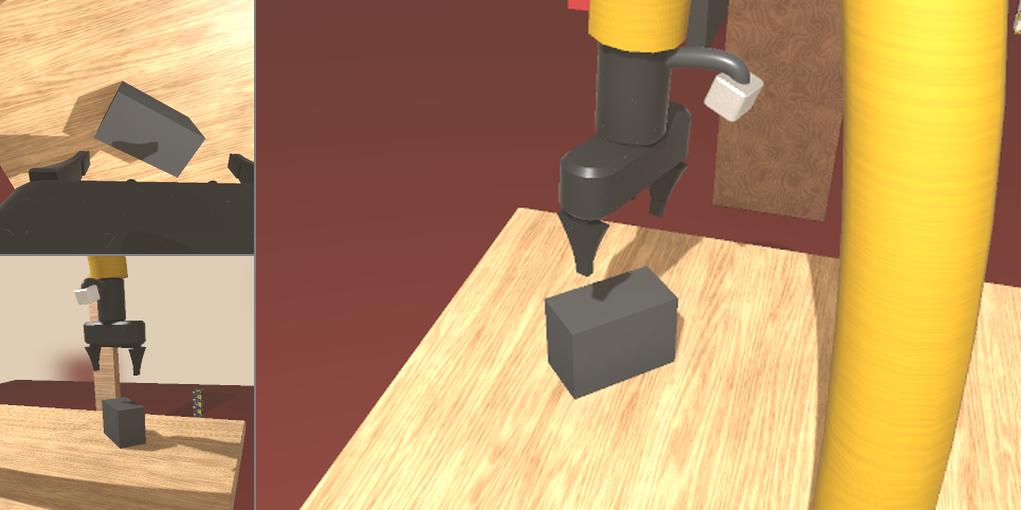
distance point column 7, row 1 to point column 42, row 115 (cm) = 12.9
the block at column 150, row 130–point column 217, row 39 distance (cm) = 13.9
depth reading for point column 108, row 4 (cm) = 22.7
closer to viewer point column 217, row 39 vs the block at column 150, row 130 = block at column 150, row 130
more distant of point column 42, row 115 / point column 166, row 160 = point column 42, row 115
